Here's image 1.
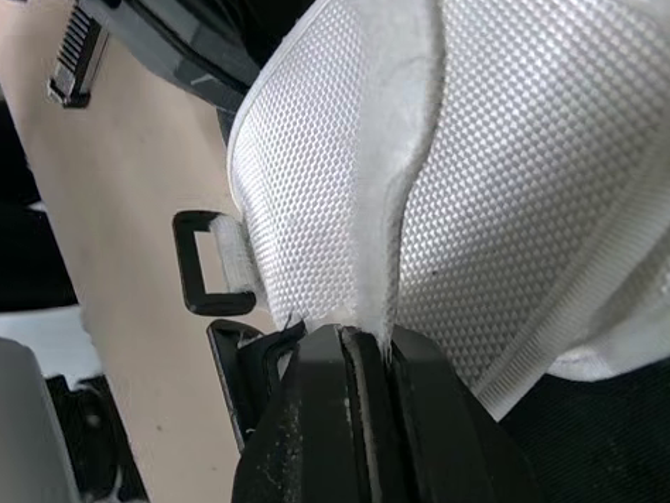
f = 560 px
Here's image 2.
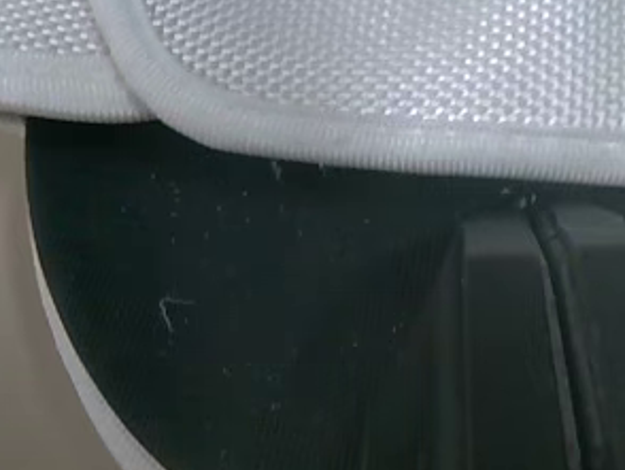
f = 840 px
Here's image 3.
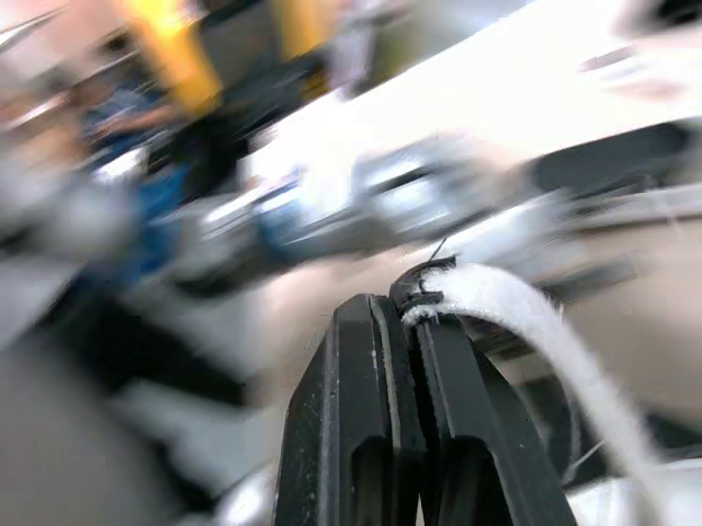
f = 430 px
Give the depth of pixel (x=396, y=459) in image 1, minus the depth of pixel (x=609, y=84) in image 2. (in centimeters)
-3.3 centimeters
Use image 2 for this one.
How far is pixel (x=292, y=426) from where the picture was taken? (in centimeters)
9.4 centimeters
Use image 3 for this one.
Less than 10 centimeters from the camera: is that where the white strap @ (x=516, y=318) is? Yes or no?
yes
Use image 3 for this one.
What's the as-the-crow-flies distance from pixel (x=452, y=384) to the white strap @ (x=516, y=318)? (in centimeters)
2.8 centimeters
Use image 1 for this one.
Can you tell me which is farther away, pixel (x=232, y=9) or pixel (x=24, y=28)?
pixel (x=24, y=28)
